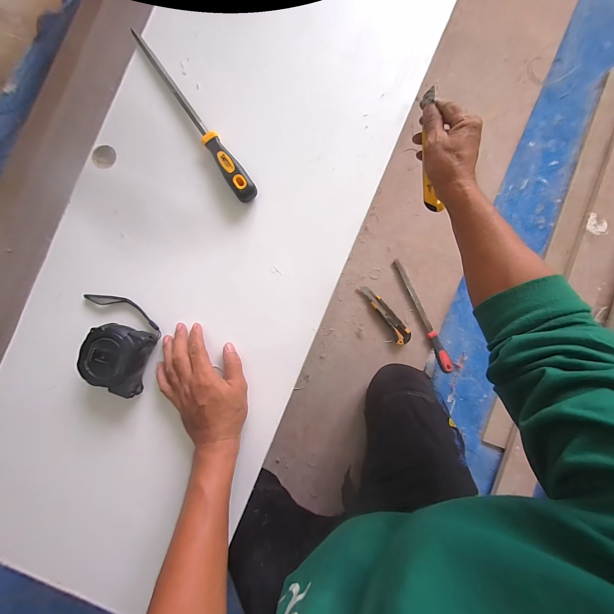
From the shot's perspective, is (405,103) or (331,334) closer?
(405,103)

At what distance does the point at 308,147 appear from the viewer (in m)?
0.39

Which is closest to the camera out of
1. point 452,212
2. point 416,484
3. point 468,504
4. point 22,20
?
point 468,504

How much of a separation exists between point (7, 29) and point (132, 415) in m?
1.19

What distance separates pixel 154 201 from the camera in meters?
0.39

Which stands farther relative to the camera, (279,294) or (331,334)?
(331,334)

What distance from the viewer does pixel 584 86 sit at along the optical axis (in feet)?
2.34

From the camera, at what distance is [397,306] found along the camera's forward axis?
0.69 meters

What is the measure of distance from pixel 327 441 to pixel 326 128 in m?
0.66

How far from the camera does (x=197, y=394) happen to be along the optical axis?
0.34m

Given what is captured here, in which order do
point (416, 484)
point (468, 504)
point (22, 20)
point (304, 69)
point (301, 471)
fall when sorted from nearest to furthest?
point (468, 504), point (304, 69), point (416, 484), point (301, 471), point (22, 20)

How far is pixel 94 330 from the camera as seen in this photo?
355 millimetres

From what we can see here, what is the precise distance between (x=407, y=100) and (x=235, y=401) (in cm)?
47.5

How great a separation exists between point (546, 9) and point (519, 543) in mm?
1144

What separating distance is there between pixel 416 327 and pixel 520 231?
38.0cm

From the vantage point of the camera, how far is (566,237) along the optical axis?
2.295 feet

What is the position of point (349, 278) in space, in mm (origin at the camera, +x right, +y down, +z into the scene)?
(104, -70, 676)

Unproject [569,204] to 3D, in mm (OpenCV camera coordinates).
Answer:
(681, -266, 710)

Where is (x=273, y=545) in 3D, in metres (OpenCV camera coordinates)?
(-0.060, 0.427, 0.490)

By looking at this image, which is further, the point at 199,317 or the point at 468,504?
the point at 199,317

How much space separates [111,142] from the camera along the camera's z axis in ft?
1.32

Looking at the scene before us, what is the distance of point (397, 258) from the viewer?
26.83 inches

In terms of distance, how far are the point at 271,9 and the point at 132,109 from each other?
260 mm
